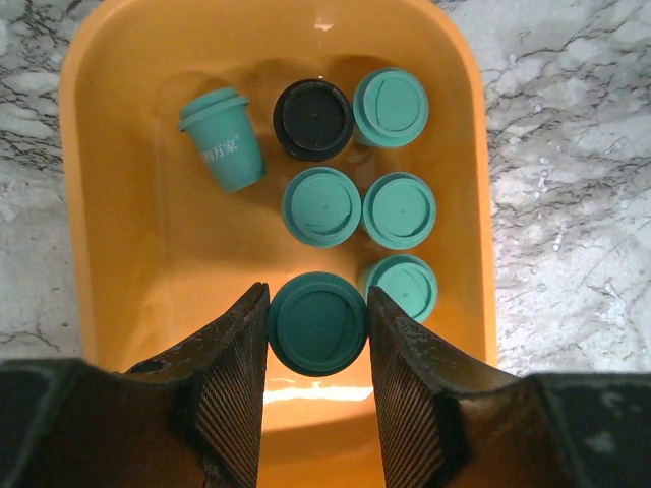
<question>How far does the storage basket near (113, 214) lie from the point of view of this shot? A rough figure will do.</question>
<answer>Approximately 7in.</answer>
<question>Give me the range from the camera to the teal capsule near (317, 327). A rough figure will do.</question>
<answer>Approximately 5in.</answer>
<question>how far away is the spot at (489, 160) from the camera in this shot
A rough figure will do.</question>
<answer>Approximately 9in.</answer>
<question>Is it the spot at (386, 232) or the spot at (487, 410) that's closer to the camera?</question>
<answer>The spot at (487, 410).</answer>
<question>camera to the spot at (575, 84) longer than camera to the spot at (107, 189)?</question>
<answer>Yes.</answer>
